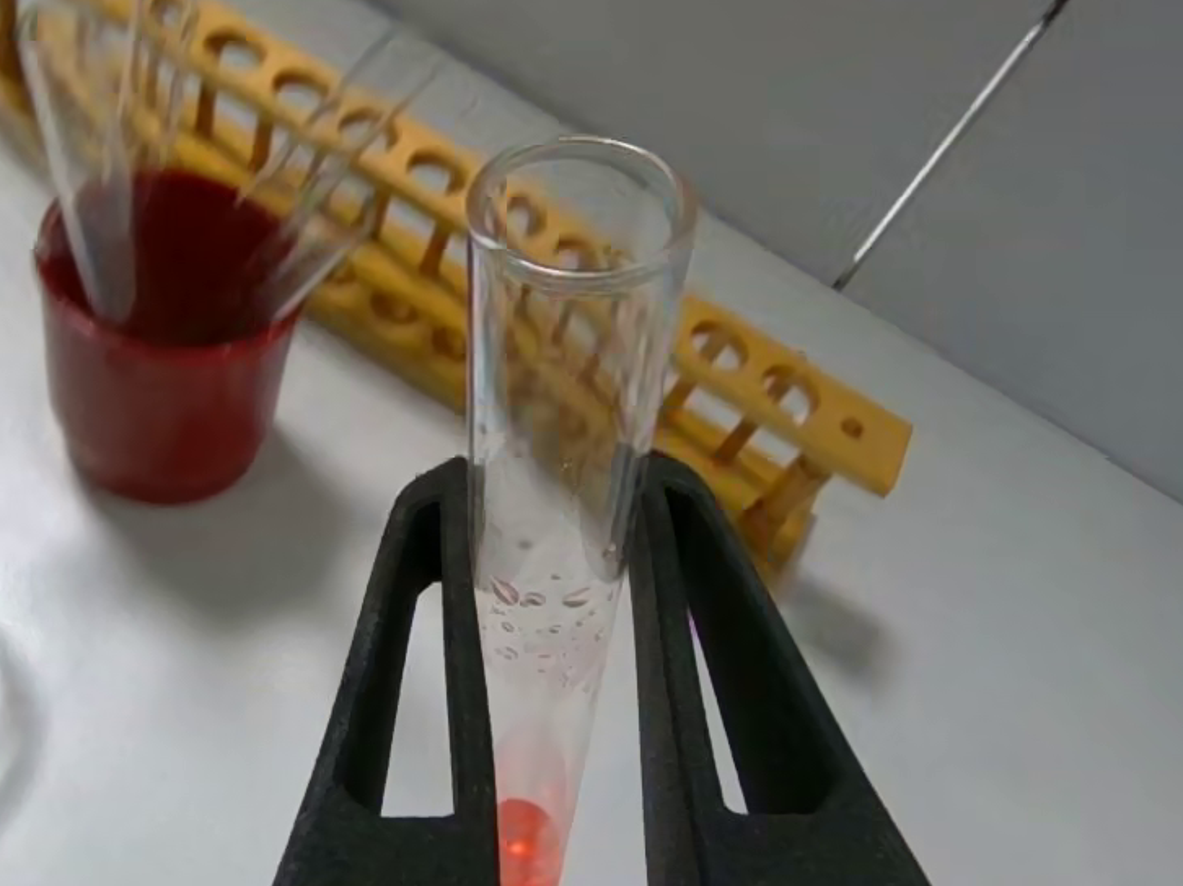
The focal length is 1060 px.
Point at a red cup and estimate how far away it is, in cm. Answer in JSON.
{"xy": [168, 373], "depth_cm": 30.7}
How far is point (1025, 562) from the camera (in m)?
0.489
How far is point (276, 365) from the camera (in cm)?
33.9
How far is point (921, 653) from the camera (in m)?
0.441
